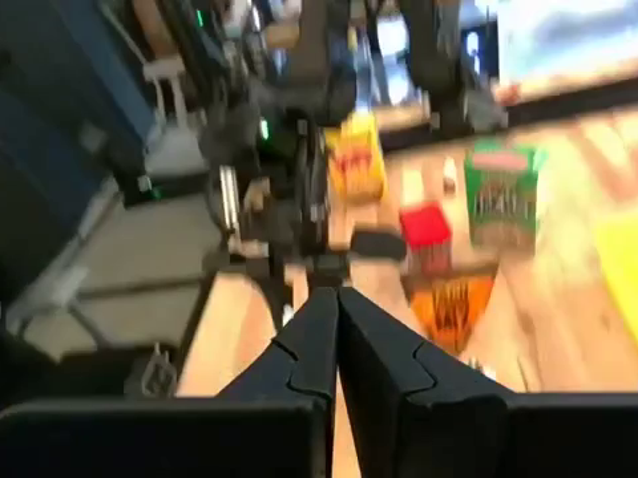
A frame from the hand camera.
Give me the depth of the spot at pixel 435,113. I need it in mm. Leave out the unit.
695
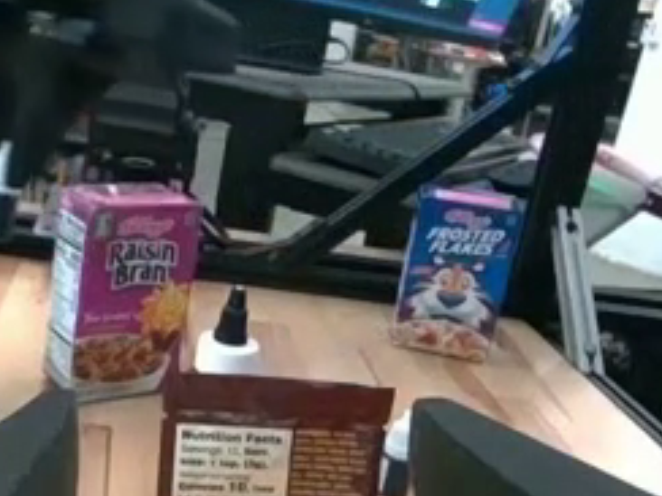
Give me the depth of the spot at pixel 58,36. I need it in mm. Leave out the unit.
386
